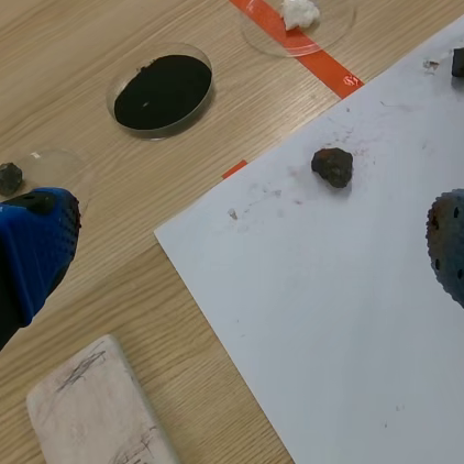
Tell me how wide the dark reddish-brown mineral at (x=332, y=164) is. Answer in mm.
about 26 millimeters
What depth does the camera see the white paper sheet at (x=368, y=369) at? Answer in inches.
about 9 inches
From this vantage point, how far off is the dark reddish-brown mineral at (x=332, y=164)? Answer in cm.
about 27 centimeters
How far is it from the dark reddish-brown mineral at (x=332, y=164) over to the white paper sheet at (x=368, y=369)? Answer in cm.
about 12 centimeters
